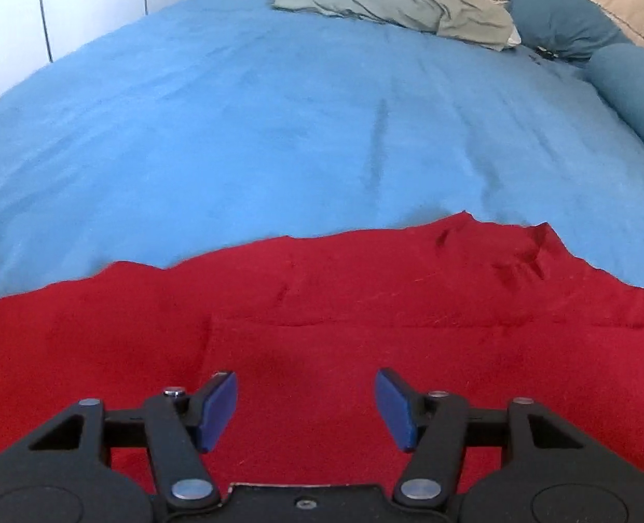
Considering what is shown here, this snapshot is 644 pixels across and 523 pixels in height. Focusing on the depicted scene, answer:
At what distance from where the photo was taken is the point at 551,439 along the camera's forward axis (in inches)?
2.97

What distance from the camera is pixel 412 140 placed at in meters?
0.38

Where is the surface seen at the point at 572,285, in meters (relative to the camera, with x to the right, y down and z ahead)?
(0.195, 0.015, 0.253)

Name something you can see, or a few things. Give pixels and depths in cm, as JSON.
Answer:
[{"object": "blue bed sheet", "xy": [233, 138], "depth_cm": 34.3}, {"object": "dark teal pillow", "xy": [560, 18], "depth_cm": 85.3}, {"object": "grey-green pillow", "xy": [394, 3], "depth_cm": 79.6}, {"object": "red garment", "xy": [363, 304], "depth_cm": 22.2}]

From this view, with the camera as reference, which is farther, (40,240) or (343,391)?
(40,240)

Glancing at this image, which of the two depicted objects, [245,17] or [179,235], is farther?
[245,17]

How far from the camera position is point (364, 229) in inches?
10.77

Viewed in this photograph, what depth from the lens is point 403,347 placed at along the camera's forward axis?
0.671 feet

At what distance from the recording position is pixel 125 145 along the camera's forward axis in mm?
321

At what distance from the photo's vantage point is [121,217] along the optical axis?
0.839ft

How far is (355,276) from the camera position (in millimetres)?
237

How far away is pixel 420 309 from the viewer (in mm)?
224

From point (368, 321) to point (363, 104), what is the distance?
0.996 feet

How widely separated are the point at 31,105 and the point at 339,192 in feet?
1.43

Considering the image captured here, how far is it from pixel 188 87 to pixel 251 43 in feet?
0.70

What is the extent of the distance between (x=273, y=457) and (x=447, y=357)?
0.11 m

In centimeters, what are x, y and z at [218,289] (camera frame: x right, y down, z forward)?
(-6.1, 1.6, 21.9)

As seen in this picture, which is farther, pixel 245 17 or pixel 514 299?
pixel 245 17
